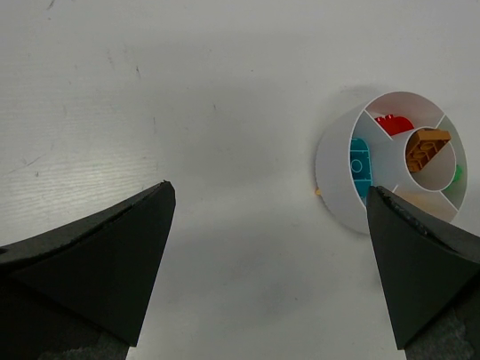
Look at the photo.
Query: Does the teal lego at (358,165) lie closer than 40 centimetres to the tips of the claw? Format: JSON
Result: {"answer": true}
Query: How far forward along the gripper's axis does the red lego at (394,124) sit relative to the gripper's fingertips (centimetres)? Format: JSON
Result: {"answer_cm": 18.7}
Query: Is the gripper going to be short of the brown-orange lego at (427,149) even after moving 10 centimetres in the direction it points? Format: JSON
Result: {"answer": true}
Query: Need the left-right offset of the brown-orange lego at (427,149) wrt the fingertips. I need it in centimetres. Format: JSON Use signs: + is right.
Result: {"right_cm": 14.3}
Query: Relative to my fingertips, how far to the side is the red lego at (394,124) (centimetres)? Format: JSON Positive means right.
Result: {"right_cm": 12.6}
